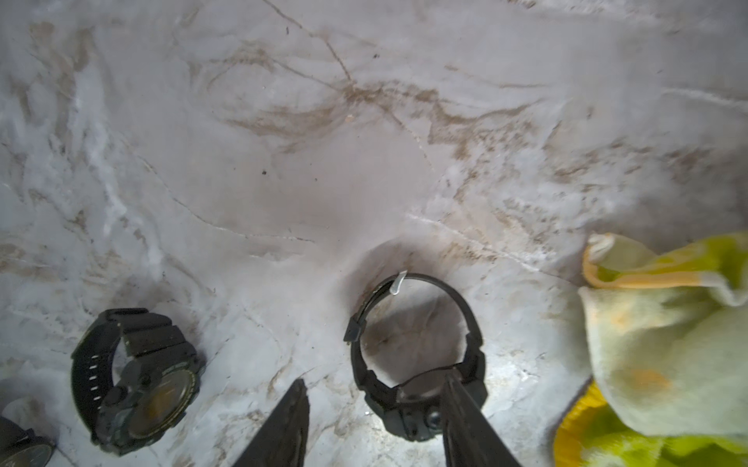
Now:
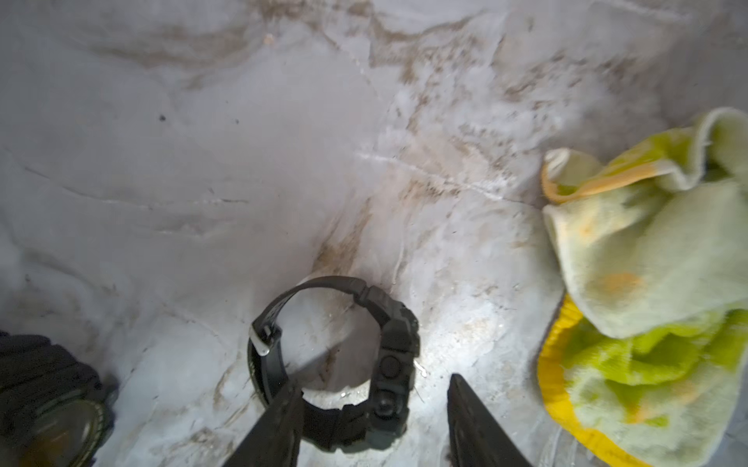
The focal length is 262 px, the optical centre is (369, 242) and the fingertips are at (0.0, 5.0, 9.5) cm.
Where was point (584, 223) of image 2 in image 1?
[618, 314]
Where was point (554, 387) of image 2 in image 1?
[568, 462]
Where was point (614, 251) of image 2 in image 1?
[649, 346]
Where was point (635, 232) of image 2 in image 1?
[675, 334]
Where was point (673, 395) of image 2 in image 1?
out of view
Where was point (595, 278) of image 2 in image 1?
[624, 368]
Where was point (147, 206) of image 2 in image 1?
[244, 235]
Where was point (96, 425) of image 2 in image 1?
[189, 388]
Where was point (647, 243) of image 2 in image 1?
[683, 348]
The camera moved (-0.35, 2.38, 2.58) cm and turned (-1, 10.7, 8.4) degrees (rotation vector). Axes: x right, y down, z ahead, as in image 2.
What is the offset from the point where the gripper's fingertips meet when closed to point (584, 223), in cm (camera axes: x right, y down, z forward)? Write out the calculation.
Match in image 1: (618, 314)
Lens distortion: small, but non-square pixels can throw off triangulation
Depth by eye ≈ 13.0 cm
Right of the camera = (x - centre x) * depth / focal length = (584 - 369) * 13.0 / 262 = 10.7 cm
Down from the camera = (y - centre y) * depth / focal length = (223 - 242) * 13.0 / 262 = -0.9 cm
Offset = (right, down, depth) - fingertips = (10.7, -0.9, 13.0) - (0.0, 5.0, 9.5) = (10.7, -5.9, 3.5) cm
Would the fingertips close on that exact spot? no
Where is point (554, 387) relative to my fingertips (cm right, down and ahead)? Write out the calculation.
Match in image 1: (568, 462)
Lens distortion: small
Corrected for the turn = (568, 462) rotated by (1, -10.7, -8.4) degrees = (522, 405)
Disparity in x = 522 - 554 = -32 px
Pixels from centre = 522 - 369 = 153 px
Depth = (focal length * move right - pixels from centre * move ahead) / disparity = (262 * (-0.35) - 153 * 2.58) / (-32) = (-91.7 - 394.74) / (-32) = -486.44 / (-32) = 15.2 cm
Right of the camera ≈ 10.7 cm
Down from the camera ≈ 7.9 cm
Offset = (right, down, depth) - fingertips = (10.7, 7.9, 15.2) - (0.0, 5.0, 9.5) = (10.7, 2.9, 5.7) cm
Would the fingertips close on that exact spot? no
